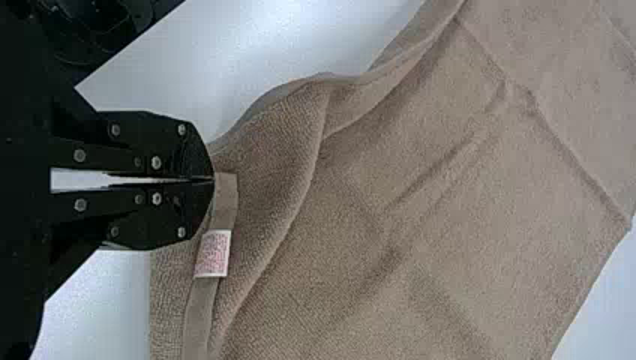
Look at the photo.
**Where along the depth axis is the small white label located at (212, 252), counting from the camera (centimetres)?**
19.3 cm

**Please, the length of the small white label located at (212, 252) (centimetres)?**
2.7 cm

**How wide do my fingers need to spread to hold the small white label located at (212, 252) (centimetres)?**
1.8 cm

